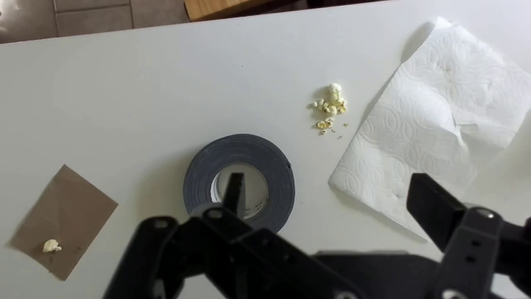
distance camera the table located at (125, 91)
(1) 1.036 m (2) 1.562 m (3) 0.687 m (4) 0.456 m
4
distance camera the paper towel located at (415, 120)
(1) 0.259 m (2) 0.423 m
2
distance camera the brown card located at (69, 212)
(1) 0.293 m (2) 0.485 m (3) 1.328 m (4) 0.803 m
2
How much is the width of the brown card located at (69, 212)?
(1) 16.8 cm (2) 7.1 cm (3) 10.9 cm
3
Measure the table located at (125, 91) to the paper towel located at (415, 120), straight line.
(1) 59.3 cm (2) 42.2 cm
2
